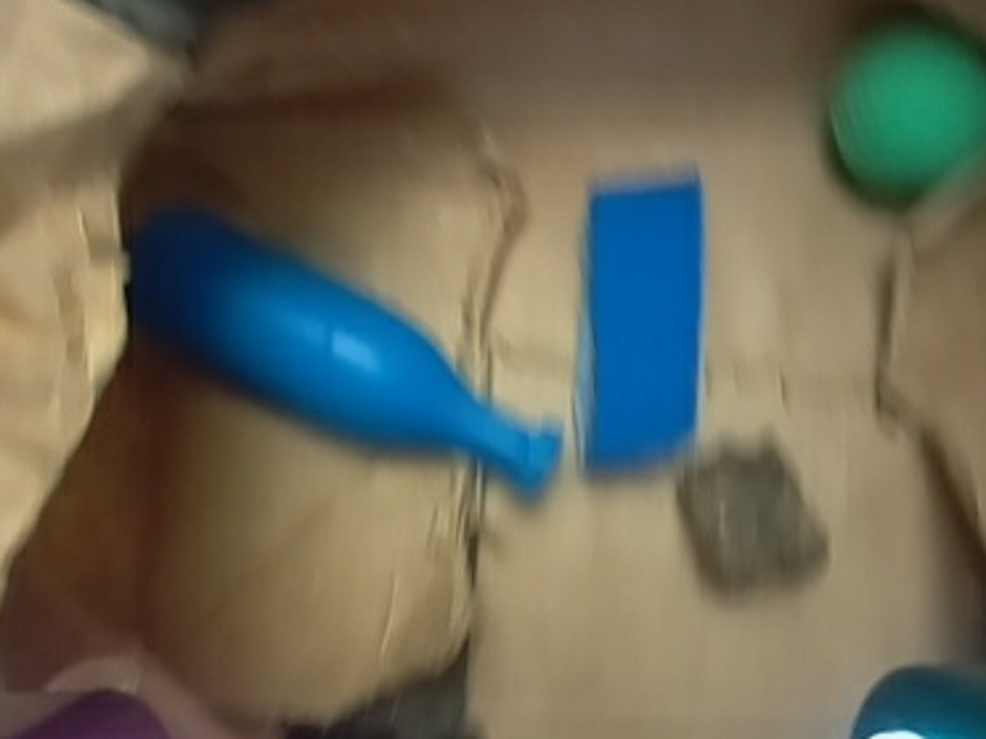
Query: How long is the blue tape strip please? Tell me briefly.
Result: Looks like 2.8 inches.
Query: width check, the blue tape strip vs 2 inches: is it wider
Result: nope
Query: From the camera, how far is the blue bowling-pin-shaped bottle? Answer in a sentence.
Result: I'd estimate 7.9 inches.
Query: What's the distance from my viewpoint to the green ball? Tell me briefly.
Result: Maybe 8.1 inches.
Query: What's the camera depth reading for the blue tape strip? Tell me briefly.
Result: Close to 8.2 inches.
